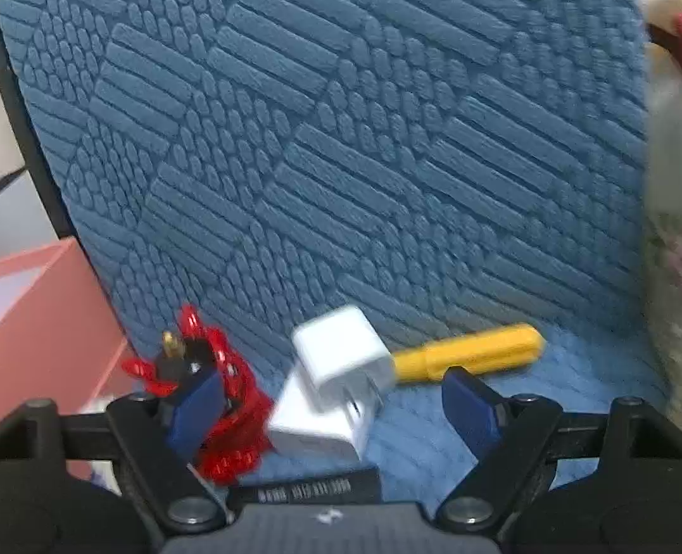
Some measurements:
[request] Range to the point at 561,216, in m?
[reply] 0.249 m
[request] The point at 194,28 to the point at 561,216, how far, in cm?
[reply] 23.8 cm
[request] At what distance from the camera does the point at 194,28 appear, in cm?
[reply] 23.4 cm
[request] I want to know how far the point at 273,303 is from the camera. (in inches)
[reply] 12.6 in
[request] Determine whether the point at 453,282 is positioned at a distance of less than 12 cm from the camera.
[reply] no
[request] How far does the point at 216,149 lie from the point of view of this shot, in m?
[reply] 0.273 m
